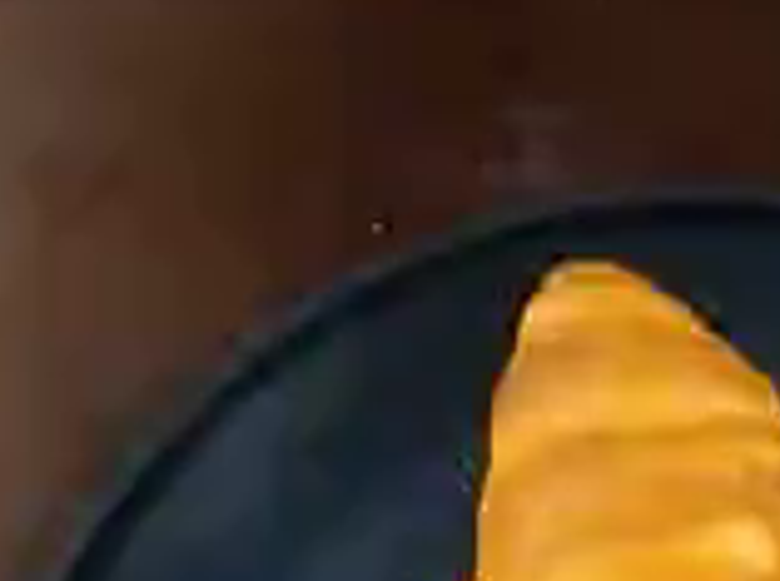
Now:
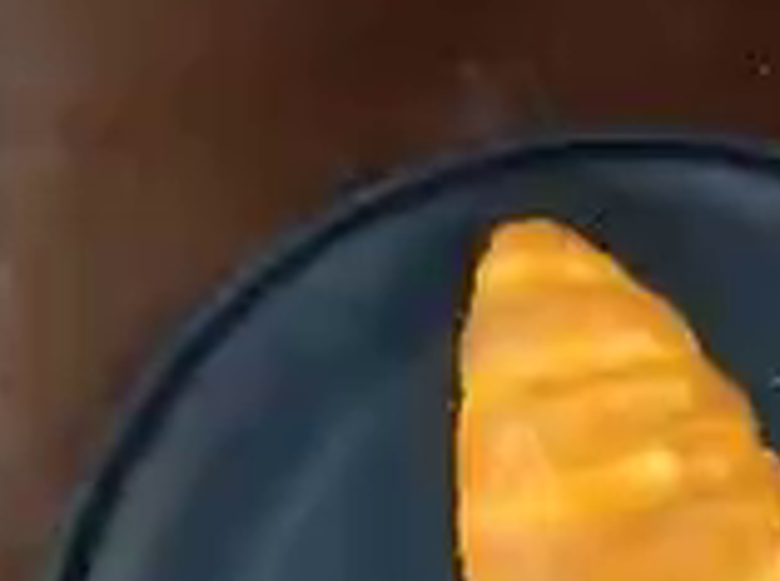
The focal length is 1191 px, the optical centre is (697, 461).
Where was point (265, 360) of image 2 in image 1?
[265, 455]
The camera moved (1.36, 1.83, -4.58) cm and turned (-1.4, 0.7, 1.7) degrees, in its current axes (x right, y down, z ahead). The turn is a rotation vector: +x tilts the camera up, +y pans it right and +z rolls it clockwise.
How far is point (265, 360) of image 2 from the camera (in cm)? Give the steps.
In image 1: (265, 455)
Lens distortion: small
Corrected for the turn = (265, 455) rotated by (1.4, -0.7, -1.7) degrees = (248, 439)
Parallax in y = 439 - 360 = 79 px
Pixels from centre = 439 - 461 = -22 px
Depth = (focal length * move down - pixels from centre * move ahead) / parallax = (1191 * 1.83 - (-22) * (-4.58)) / 79 = (2179.53 - 100.76) / 79 = 2078.77 / 79 = 26.3 cm
